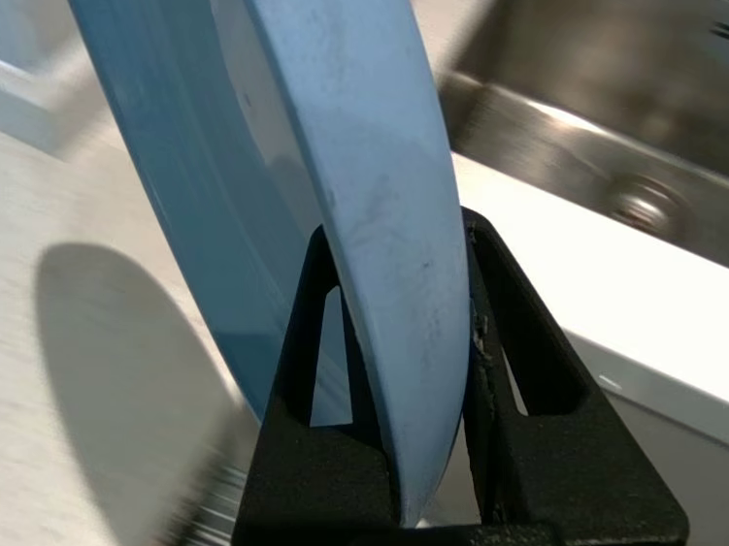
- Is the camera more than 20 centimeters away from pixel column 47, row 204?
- yes
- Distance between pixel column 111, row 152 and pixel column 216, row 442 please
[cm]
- They're about 20.6 centimeters apart.
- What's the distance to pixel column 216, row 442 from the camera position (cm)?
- Approximately 31.4 centimeters.
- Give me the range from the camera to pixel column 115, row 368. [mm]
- 324 millimeters, roughly.
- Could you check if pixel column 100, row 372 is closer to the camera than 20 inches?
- yes
